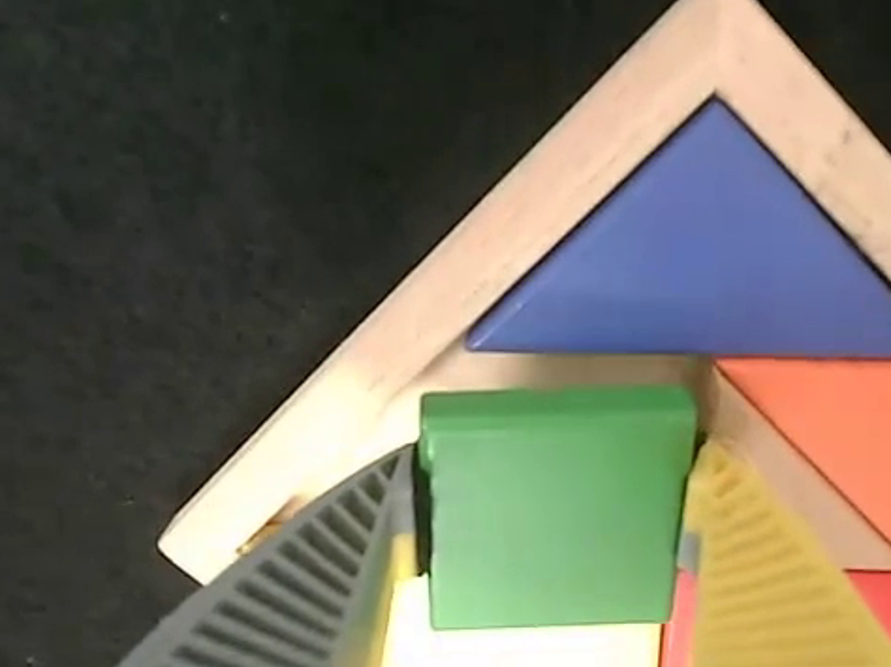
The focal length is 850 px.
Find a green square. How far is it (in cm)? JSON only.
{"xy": [555, 485], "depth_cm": 11.4}
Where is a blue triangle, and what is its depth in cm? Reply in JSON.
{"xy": [705, 254], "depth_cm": 11.5}
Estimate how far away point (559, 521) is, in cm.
11.6
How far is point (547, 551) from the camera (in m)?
0.119
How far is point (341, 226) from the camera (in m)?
0.121
